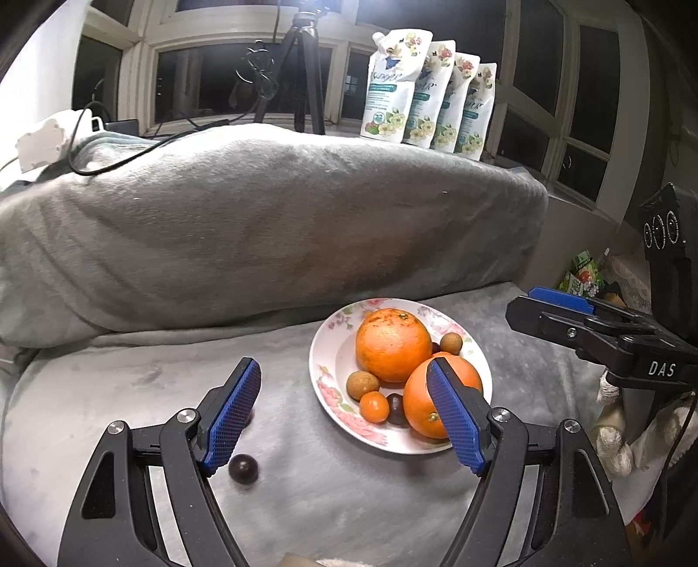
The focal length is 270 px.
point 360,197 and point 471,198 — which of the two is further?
point 471,198

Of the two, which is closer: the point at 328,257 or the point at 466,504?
the point at 466,504

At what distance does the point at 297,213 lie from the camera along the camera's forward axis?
215 millimetres

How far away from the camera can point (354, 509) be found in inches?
5.90

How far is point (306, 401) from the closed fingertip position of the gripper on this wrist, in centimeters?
11.9

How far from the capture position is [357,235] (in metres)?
0.253

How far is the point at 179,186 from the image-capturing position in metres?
0.166

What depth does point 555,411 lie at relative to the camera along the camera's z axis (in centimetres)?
21.8

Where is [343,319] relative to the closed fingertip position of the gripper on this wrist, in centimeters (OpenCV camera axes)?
(0.0, -0.3, 14.7)

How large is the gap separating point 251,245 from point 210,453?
0.181 m

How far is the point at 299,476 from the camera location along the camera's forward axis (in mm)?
168

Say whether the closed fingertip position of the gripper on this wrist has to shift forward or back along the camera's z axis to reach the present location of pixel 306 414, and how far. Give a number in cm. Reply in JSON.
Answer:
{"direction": "forward", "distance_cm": 8.4}

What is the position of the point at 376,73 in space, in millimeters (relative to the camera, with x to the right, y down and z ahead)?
(56, -378, 356)

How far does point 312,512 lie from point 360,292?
233 mm

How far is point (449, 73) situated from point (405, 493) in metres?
0.569

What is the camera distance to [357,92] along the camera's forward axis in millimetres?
828

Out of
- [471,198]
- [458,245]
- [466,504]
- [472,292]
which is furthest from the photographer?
[472,292]

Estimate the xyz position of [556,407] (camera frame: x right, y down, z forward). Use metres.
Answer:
(0.254, 0.141, 0.221)

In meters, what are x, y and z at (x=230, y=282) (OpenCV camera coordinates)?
(-0.105, -0.006, 0.231)

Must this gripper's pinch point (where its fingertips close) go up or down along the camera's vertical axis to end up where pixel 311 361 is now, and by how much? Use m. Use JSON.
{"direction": "down", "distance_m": 0.027}

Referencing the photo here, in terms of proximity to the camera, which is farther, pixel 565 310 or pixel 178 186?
pixel 178 186

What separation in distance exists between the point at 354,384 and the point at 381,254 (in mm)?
137

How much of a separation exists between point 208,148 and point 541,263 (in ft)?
2.090

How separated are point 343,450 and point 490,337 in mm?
241

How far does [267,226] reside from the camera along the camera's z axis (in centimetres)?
21.1

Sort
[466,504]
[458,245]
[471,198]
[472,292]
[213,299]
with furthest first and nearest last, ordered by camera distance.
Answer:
[472,292], [458,245], [471,198], [213,299], [466,504]

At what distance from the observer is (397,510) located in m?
0.150
